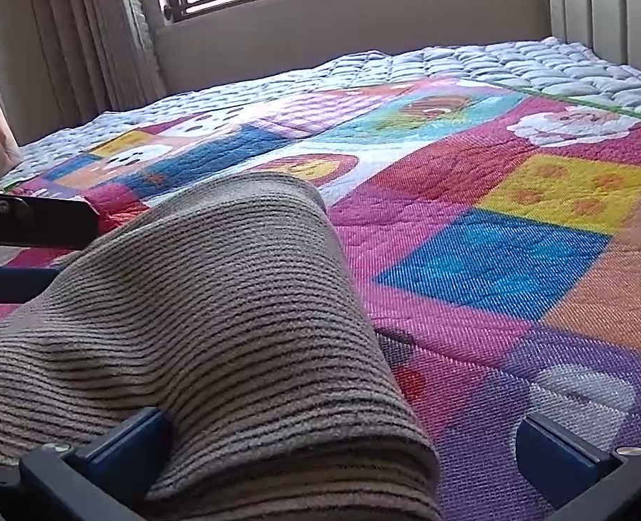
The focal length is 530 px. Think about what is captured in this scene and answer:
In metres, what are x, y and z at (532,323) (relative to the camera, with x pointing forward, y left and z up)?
(0.208, -0.089, -0.026)

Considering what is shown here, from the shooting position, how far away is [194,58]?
2198 mm

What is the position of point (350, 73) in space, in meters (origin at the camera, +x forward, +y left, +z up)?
(1.069, -0.061, 0.396)

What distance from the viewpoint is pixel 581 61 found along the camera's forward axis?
2.678 feet

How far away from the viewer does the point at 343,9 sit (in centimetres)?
201.9

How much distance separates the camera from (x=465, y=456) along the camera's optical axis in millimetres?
155

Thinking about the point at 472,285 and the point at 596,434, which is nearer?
the point at 596,434

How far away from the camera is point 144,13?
2119 millimetres

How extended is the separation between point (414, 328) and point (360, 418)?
116 mm

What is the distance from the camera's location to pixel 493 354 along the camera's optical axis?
19.5 centimetres

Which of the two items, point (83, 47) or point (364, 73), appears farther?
point (83, 47)

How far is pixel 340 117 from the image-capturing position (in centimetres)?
65.5

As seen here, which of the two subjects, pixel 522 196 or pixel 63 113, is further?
pixel 63 113

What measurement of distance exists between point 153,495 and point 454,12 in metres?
2.197

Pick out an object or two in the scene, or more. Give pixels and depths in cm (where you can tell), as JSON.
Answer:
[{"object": "folded striped sweater", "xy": [224, 352]}, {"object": "patchwork quilt", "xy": [514, 267], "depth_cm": 25.8}]

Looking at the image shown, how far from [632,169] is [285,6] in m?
2.035

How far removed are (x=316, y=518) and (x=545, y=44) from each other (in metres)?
1.210

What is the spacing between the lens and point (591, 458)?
0.087 metres
